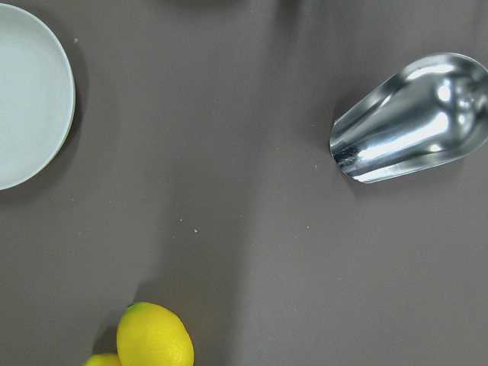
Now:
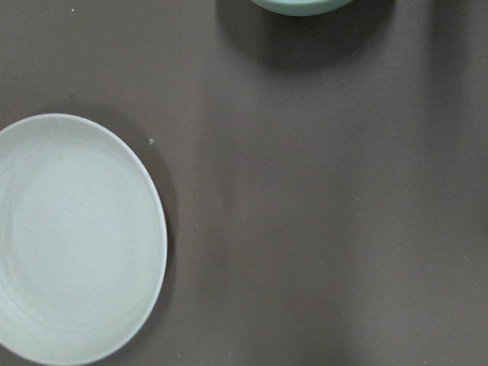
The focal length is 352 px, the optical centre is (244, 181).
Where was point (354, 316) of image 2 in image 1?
[199, 183]
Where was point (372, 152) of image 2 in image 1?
[229, 72]
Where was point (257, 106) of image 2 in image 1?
[157, 27]
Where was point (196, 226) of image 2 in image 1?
[99, 107]
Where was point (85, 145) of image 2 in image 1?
[24, 34]
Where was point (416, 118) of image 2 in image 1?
[260, 54]
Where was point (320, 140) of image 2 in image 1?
[196, 59]
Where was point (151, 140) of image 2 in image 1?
[76, 40]
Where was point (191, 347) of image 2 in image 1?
[80, 196]
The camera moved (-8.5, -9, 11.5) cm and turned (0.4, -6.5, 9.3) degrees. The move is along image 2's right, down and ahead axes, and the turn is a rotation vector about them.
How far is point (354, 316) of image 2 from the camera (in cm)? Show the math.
In image 1: (199, 183)
Lens distortion: small
With the camera's turn undone = (199, 183) rotated by (-0.4, 6.5, -9.3) degrees = (240, 189)
Parallax in y = 189 - 316 = -127 px
Pixels from centre = 189 - 181 = 8 px
Depth = (focal length * move down - pixels from centre * move ahead) / parallax = (352 * (-9) - 8 * 11.5) / (-127) = (-3168 - 92) / (-127) = -3260 / (-127) = 25.7 cm
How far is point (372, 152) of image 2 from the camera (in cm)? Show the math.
In image 1: (229, 72)
Lens distortion: small
With the camera's turn undone = (229, 72) rotated by (-0.4, 6.5, -9.3) degrees = (252, 75)
Parallax in x = 252 - 372 = -120 px
Pixels from centre = 252 - 244 = 8 px
Depth = (focal length * move right - pixels from centre * move ahead) / parallax = (352 * (-8.5) - 8 * 11.5) / (-120) = (-2992 - 92) / (-120) = -3084 / (-120) = 25.7 cm
